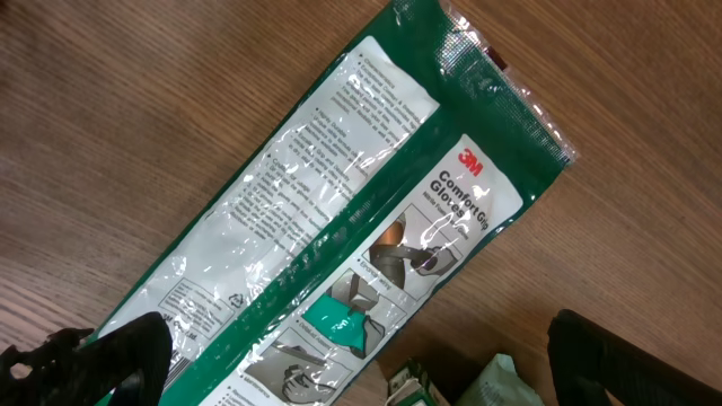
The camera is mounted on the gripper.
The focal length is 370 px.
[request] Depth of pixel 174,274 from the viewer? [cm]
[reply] Approx. 19.2cm
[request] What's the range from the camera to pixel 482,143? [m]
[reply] Approx. 0.199m
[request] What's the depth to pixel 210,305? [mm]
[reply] Approx. 197mm
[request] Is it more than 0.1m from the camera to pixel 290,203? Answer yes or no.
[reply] Yes
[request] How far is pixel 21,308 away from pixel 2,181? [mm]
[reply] Approx. 69mm
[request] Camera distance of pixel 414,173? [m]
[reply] Approx. 0.193m
